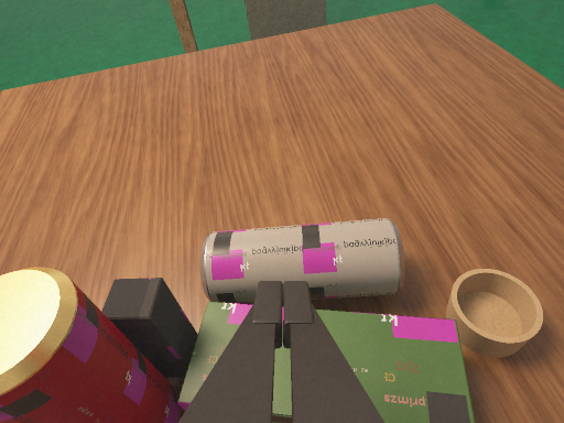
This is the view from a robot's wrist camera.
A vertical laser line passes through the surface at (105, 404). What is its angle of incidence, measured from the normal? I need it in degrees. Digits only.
90
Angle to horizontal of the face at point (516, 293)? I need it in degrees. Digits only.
87
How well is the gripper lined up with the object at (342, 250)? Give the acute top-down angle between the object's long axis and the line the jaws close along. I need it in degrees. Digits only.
1
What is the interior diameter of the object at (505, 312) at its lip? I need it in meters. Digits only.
0.044
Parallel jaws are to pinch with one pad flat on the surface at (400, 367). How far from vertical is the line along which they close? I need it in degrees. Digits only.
0
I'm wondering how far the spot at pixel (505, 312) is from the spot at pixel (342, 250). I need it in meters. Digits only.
0.118
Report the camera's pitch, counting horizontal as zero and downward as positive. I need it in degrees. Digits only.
47
